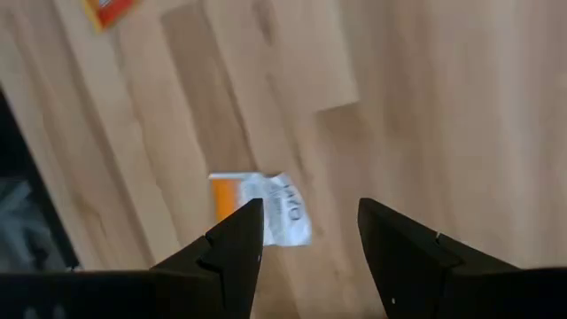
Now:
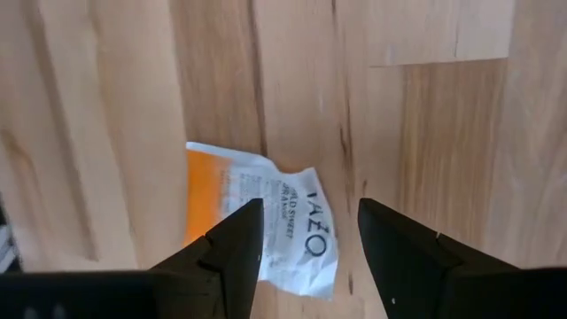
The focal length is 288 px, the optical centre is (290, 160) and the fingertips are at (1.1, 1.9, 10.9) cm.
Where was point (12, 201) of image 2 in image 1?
[82, 242]
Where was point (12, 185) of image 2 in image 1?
[82, 230]
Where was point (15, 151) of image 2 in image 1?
[83, 206]
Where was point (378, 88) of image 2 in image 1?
[306, 124]
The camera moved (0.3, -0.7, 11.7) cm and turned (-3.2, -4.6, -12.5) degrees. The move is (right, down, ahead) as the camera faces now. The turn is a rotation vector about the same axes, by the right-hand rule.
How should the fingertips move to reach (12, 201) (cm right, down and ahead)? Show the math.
Same point in image 1: (82, 242)
Lens distortion: small
Without the rotation = (82, 242) rotated by (3.2, 4.6, 12.5) degrees = (107, 180)
Shift in x = 107 - 12 = 95 px
Pixels from centre = 107 - 290 = -183 px
Depth = (focal length · move right - pixels from centre · move ahead) / shift = (288 · 0.3 - (-183) · 11.7) / 95 = (86.4 - (-2141.1)) / 95 = 2227.5 / 95 = 23.4 cm
Right of the camera ≈ -22.8 cm
Down from the camera ≈ 3.4 cm
Offset = (right, down, depth) - fingertips = (-22.8, 3.4, 23.4) - (1.1, 1.9, 10.9) = (-23.9, 1.5, 12.5) cm
Between the fingers? no
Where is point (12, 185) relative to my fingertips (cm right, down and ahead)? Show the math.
Same point in image 1: (82, 230)
Lens distortion: small
Without the rotation = (82, 230) rotated by (3.2, 4.6, 12.5) degrees = (109, 169)
Shift in x = 109 - 12 = 97 px
Pixels from centre = 109 - 290 = -181 px
Depth = (focal length · move right - pixels from centre · move ahead) / shift = (288 · 0.3 - (-181) · 11.7) / 97 = (86.4 - (-2117.7)) / 97 = 2204.1 / 97 = 22.7 cm
Right of the camera ≈ -22.2 cm
Down from the camera ≈ 2.0 cm
Offset = (right, down, depth) - fingertips = (-22.2, 2.0, 22.7) - (1.1, 1.9, 10.9) = (-23.3, 0.1, 11.8) cm
Between the fingers? no
